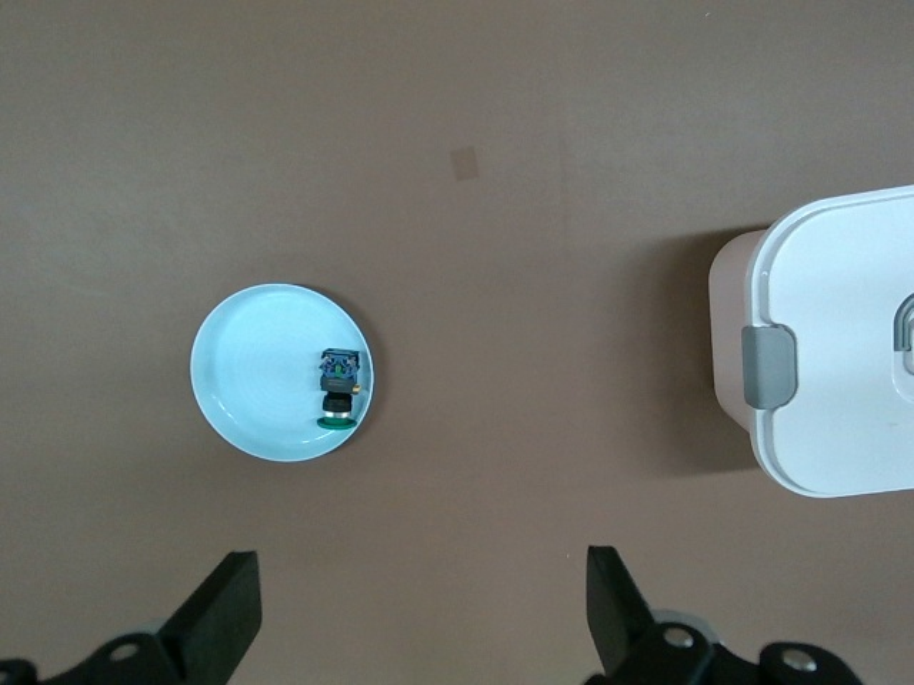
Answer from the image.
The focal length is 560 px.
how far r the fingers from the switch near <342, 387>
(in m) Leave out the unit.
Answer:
0.396
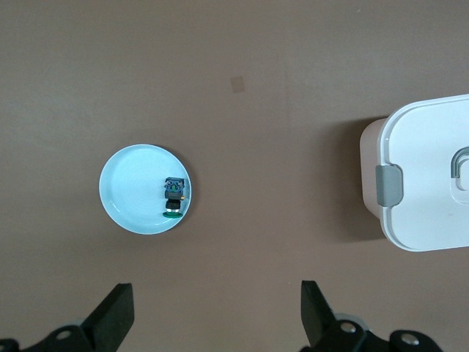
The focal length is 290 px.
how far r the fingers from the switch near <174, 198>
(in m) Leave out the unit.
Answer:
0.408
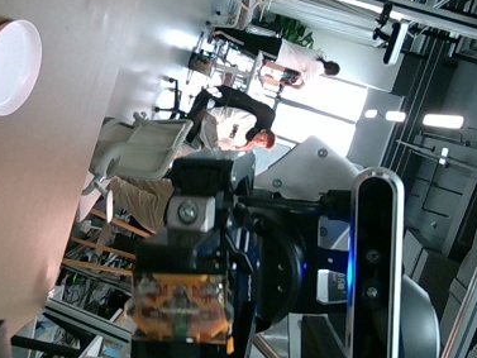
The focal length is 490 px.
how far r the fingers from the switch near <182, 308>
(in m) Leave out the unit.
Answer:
0.059
